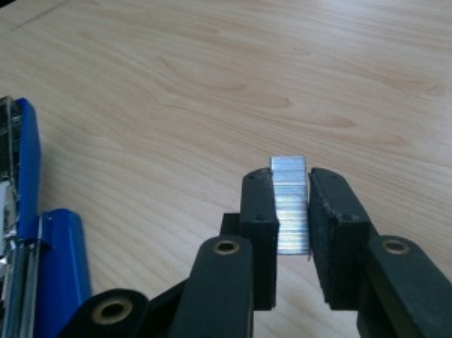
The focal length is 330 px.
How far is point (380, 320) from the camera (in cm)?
6.8
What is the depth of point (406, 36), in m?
0.28
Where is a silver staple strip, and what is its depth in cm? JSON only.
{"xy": [286, 167], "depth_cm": 9.9}
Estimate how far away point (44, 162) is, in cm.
23.2
